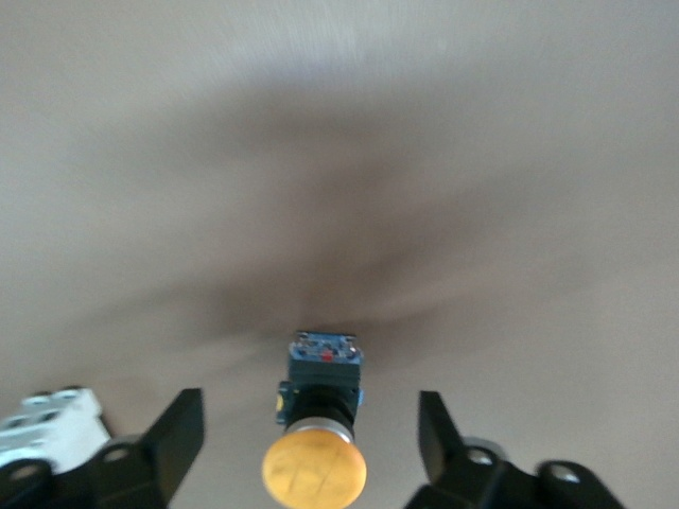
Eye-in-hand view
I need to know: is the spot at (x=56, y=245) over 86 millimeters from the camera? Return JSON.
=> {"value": true}
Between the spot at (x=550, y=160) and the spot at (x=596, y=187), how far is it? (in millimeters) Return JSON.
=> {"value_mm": 28}
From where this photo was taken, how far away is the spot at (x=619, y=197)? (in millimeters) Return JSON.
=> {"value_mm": 196}
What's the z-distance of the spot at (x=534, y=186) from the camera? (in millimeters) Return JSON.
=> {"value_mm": 193}
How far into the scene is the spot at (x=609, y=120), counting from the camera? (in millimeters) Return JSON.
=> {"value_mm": 183}
